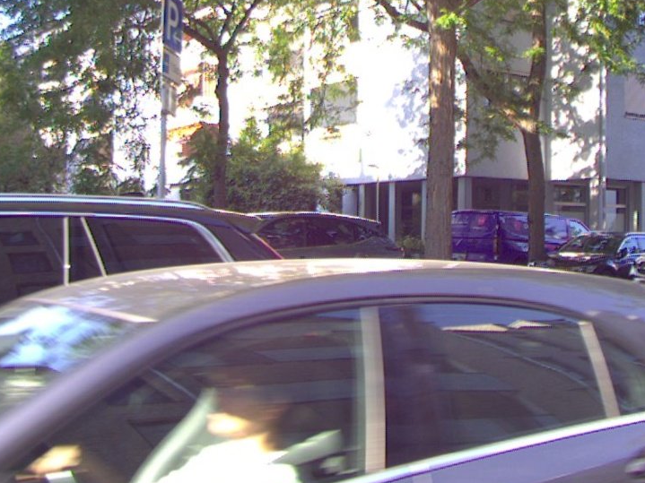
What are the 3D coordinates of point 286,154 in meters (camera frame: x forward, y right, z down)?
(29.59, -1.21, -2.80)

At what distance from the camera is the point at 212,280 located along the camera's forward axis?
2.72 m

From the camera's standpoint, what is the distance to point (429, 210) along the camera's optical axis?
11.8 m

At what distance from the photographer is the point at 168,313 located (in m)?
2.94

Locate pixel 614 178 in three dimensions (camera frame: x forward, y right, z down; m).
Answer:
(30.62, 10.02, -2.08)

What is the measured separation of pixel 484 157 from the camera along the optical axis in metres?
26.8

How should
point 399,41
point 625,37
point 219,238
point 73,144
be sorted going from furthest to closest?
point 399,41 → point 625,37 → point 73,144 → point 219,238

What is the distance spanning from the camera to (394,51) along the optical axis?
2856 cm

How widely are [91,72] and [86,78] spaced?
2.22m

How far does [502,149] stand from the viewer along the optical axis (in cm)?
2725

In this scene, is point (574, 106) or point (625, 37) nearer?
point (625, 37)

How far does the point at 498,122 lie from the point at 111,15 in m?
14.5

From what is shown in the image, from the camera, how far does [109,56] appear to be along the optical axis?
9510 mm

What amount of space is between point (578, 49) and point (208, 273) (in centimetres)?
2119

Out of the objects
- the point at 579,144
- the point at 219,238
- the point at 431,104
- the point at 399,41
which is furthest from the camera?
the point at 579,144

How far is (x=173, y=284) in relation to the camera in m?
2.98

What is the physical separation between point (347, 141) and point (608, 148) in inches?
337

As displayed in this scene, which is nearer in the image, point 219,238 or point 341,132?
point 219,238

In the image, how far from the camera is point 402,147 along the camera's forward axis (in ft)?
92.7

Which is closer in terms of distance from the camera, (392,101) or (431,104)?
(431,104)

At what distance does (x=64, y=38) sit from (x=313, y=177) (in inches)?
822

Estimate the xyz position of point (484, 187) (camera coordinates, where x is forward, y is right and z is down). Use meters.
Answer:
(30.40, 5.55, -1.79)

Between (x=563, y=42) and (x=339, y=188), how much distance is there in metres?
10.8
